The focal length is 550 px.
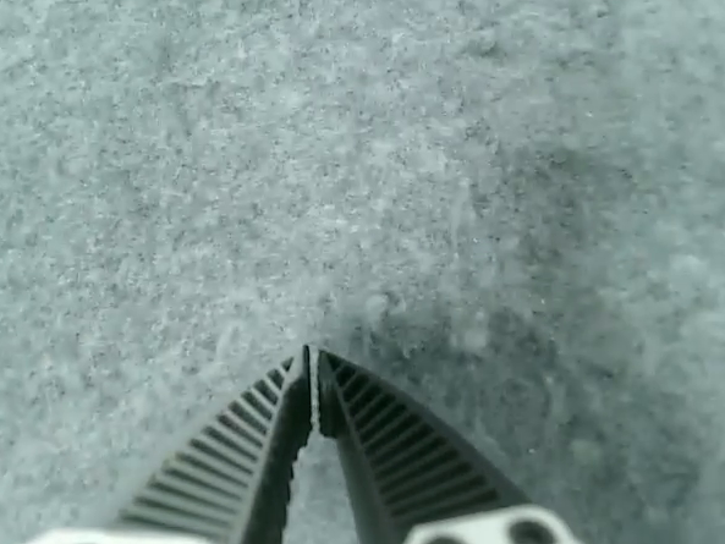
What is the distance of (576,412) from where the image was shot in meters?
0.147

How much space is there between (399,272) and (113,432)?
93 mm

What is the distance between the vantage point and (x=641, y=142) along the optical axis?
16.6cm

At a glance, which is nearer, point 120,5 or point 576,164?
point 576,164

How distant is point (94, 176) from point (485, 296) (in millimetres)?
129

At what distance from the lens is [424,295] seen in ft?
0.519

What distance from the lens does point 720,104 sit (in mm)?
167

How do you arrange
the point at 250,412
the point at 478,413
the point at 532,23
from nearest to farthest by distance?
the point at 250,412 → the point at 478,413 → the point at 532,23

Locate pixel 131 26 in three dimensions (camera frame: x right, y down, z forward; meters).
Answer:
(-0.081, -0.086, 0.193)

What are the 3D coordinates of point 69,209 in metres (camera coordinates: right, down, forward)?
(-0.093, -0.020, 0.175)

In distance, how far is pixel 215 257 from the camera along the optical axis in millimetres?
167

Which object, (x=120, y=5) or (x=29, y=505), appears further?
(x=120, y=5)

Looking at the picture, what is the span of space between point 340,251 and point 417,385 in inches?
1.77

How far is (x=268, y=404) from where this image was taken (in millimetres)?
107

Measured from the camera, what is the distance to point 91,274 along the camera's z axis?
16.8cm

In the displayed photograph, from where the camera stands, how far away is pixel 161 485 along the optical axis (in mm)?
86

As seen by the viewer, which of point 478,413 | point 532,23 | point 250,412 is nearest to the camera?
point 250,412

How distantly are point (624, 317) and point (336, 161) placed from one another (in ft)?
0.309

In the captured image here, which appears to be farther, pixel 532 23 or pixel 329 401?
pixel 532 23

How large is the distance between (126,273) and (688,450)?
0.536 feet

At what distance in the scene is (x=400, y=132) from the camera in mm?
173

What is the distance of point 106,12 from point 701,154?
0.201 metres

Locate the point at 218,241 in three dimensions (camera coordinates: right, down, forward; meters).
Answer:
(-0.044, -0.009, 0.168)
